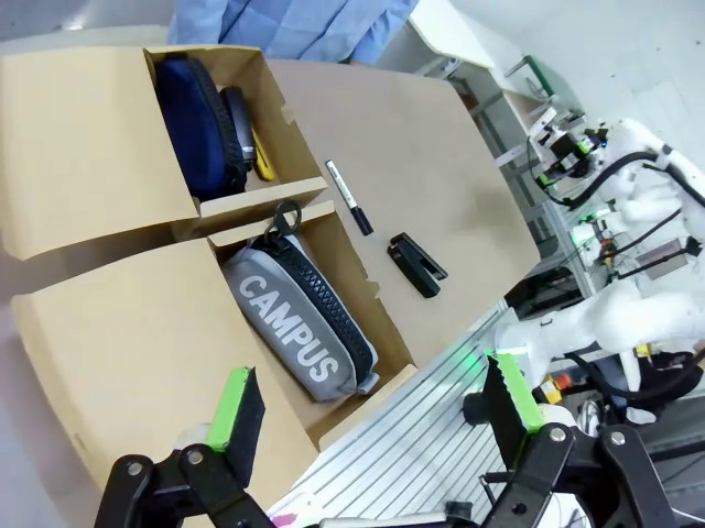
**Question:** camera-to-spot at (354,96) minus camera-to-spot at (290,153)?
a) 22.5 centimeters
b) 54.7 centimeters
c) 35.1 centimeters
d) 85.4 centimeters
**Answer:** a

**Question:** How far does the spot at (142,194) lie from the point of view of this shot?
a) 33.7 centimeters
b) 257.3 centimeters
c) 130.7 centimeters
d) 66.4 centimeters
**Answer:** a

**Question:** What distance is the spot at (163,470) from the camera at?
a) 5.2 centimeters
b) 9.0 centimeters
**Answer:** b

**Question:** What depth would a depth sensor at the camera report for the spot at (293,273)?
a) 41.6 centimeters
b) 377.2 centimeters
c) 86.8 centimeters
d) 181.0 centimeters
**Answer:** a

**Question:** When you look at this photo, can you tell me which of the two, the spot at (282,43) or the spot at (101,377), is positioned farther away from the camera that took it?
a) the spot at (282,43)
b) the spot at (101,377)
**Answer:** a

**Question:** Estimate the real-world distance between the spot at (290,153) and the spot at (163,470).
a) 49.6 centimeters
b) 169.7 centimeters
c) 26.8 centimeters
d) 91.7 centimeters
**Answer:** a

